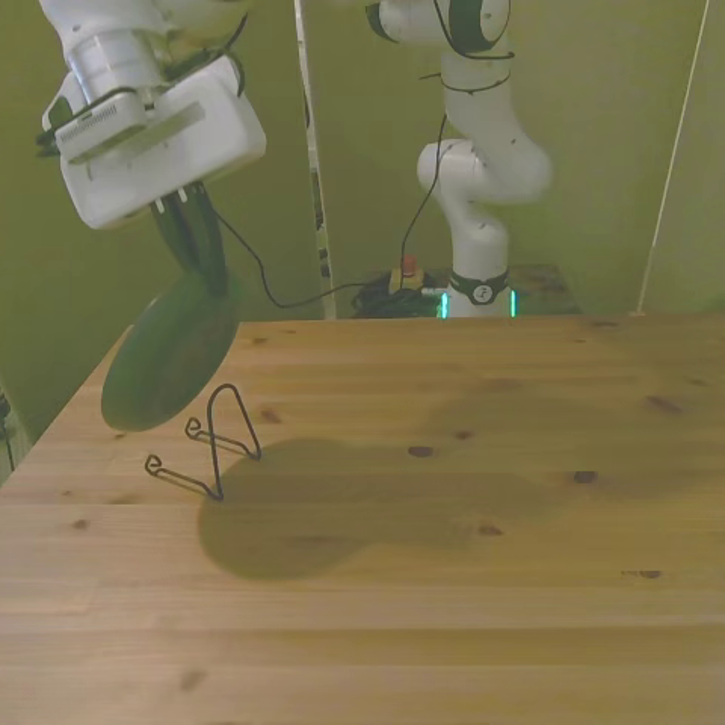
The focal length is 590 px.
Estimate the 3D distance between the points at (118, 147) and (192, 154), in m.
0.079
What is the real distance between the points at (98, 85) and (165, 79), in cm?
5.2
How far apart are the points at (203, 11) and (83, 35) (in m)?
0.101
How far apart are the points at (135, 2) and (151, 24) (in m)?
0.020
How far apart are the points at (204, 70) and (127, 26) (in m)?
0.074
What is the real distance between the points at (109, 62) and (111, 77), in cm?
1.1
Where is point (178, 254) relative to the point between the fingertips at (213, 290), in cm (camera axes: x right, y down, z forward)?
-2.8, -3.2, -1.3
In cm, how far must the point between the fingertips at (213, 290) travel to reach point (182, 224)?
6.6
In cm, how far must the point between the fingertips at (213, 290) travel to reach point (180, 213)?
7.5
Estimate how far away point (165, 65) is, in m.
0.499
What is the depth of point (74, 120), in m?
0.508
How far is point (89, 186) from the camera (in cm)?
54.2
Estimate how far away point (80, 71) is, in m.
0.482
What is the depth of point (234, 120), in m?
0.479
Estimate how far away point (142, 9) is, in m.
0.496
